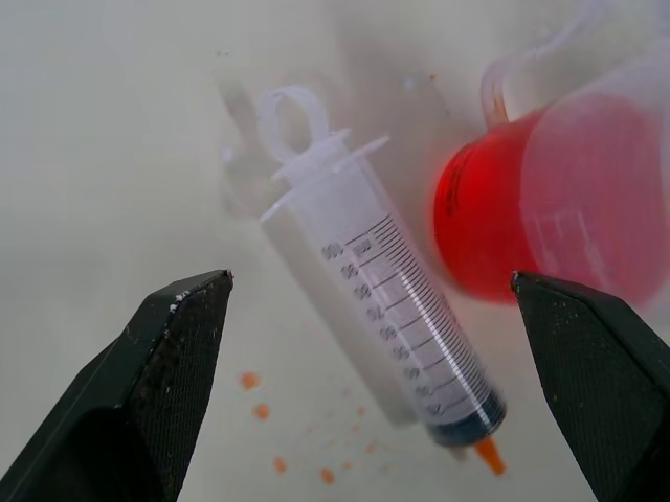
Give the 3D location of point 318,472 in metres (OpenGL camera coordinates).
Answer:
(-0.007, -0.092, -0.172)

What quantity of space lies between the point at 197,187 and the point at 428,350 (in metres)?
0.108

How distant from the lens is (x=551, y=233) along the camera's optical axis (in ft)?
0.429

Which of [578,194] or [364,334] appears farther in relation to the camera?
[364,334]

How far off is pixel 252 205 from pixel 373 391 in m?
0.096

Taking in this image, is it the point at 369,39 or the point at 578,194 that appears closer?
the point at 578,194

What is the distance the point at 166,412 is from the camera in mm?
65

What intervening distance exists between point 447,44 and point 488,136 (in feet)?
0.193

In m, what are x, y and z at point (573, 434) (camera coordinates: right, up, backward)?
(0.045, -0.034, -0.076)

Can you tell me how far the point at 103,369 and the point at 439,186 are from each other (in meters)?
0.160

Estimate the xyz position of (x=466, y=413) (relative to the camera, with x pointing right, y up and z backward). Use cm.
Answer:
(5.2, -6.3, -16.2)

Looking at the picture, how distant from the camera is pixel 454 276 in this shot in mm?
189

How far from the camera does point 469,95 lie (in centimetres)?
19.9

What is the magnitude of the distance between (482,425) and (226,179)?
0.141 meters

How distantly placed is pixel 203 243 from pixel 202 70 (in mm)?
68

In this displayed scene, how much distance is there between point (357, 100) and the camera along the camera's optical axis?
180 mm

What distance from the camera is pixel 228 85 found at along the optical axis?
162mm

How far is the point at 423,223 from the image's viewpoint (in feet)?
0.623

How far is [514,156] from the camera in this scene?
14.1 cm

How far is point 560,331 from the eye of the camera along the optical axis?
0.081m
